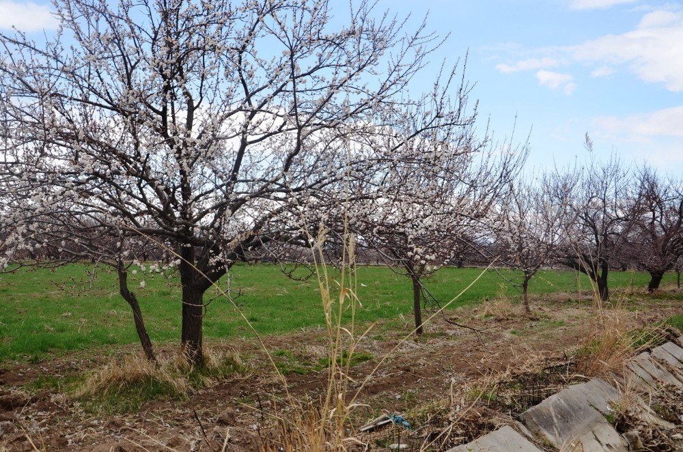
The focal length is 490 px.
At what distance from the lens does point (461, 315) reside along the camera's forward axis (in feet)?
43.8

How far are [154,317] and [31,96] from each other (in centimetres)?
775

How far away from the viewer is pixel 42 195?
4.75 m

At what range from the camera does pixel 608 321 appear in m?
5.37

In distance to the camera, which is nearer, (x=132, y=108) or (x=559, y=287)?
(x=132, y=108)

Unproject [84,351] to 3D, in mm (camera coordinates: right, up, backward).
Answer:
(-4447, -2179, -8500)

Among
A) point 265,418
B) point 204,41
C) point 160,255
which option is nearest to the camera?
point 265,418

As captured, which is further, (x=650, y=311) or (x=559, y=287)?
(x=559, y=287)

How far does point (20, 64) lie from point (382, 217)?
430cm

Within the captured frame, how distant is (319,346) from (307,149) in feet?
13.8

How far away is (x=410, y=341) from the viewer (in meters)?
9.23

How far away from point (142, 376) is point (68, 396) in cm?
81

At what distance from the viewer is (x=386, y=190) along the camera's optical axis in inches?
224

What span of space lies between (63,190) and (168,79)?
1621mm

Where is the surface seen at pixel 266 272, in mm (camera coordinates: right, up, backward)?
(-3743, -2286, -24375)

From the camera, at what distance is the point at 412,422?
3676mm

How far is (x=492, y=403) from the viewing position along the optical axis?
3873 mm

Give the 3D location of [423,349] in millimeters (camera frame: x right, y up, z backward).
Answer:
(1441, -2177, -8680)

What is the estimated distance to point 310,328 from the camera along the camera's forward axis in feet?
36.3

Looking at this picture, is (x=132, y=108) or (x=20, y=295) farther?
(x=20, y=295)

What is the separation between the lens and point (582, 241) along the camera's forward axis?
50.6 feet

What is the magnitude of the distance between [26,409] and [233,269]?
17711 mm

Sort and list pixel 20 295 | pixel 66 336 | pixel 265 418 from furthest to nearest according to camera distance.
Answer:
pixel 20 295 → pixel 66 336 → pixel 265 418
